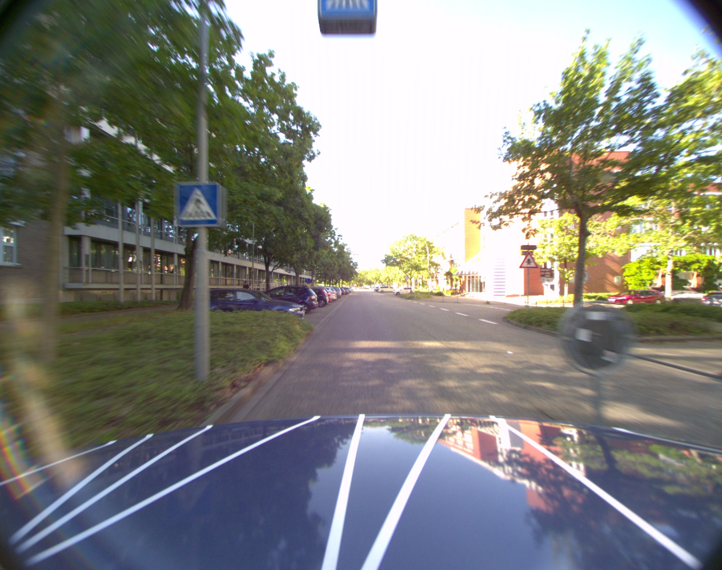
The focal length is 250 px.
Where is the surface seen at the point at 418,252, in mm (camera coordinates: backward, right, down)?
(-39701, 8719, -5507)

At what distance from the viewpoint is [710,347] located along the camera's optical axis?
665 cm

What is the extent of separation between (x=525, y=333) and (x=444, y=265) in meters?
46.7

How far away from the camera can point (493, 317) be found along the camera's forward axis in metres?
14.5

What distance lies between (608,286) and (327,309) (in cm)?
3817

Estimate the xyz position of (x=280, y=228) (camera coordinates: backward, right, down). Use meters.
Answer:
(-15.27, -4.94, -3.59)

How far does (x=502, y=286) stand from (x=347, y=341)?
99.5ft

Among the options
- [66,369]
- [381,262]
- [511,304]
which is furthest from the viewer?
[381,262]

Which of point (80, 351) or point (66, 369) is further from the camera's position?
point (80, 351)

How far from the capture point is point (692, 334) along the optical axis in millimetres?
7309

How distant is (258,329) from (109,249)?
70.6 ft

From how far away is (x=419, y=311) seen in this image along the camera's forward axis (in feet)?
56.3

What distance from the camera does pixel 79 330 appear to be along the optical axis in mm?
7598

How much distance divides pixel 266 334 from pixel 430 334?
5.26 metres

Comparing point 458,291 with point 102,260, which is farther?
point 458,291

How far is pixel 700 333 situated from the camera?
283 inches

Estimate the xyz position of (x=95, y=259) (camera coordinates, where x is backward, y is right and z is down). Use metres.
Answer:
(-17.20, -18.08, -1.94)

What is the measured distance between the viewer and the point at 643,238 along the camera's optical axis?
17.1 metres

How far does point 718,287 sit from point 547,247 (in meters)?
29.1

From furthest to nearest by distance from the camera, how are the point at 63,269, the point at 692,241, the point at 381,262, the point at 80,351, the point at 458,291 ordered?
the point at 458,291 → the point at 381,262 → the point at 692,241 → the point at 63,269 → the point at 80,351

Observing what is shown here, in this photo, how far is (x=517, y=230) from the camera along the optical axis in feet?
115

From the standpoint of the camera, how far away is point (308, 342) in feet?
24.8
